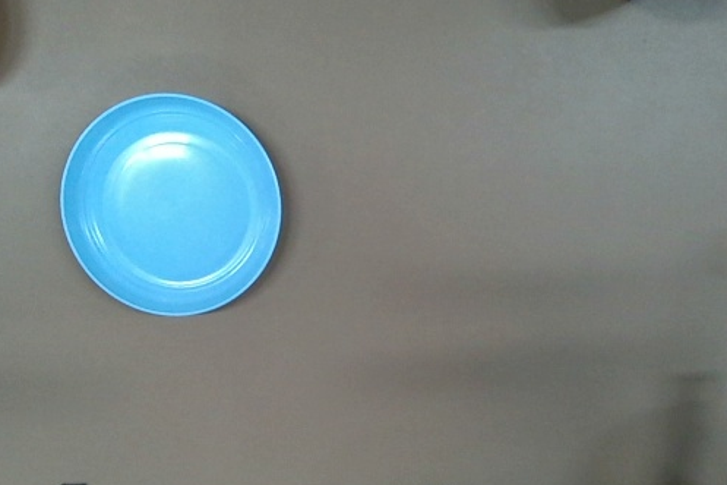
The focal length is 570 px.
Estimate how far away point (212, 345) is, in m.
0.562
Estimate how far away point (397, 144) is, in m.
0.519
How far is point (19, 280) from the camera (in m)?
0.547
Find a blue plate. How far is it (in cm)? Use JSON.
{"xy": [170, 186], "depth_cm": 52.3}
